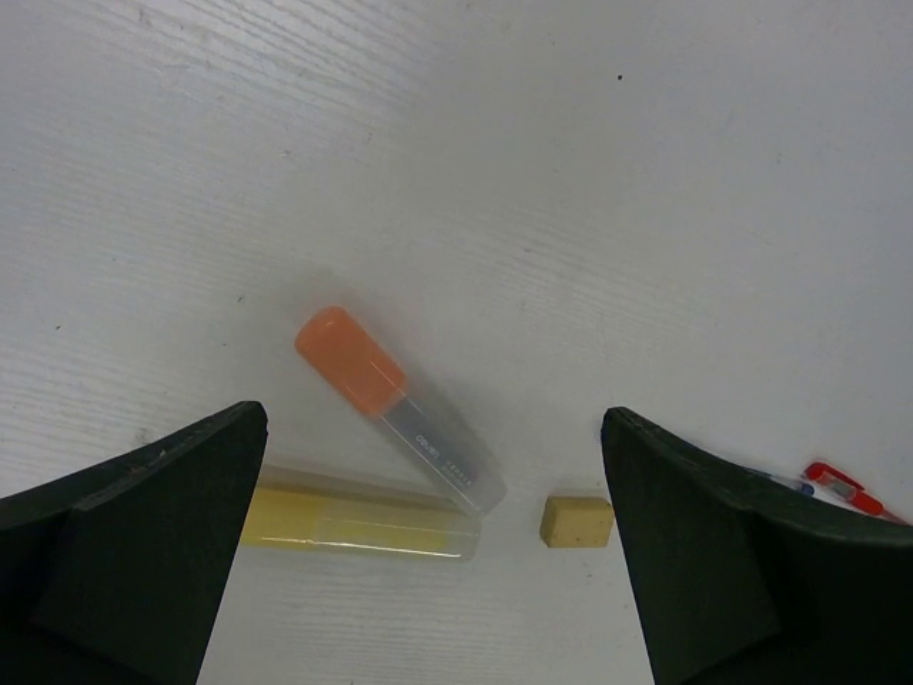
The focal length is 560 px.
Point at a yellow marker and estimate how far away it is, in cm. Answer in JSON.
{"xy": [287, 520], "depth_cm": 22.5}
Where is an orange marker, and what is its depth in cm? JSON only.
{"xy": [331, 341], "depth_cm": 20.8}
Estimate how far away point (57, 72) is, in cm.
17.6
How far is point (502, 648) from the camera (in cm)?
29.1
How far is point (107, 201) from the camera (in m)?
0.189
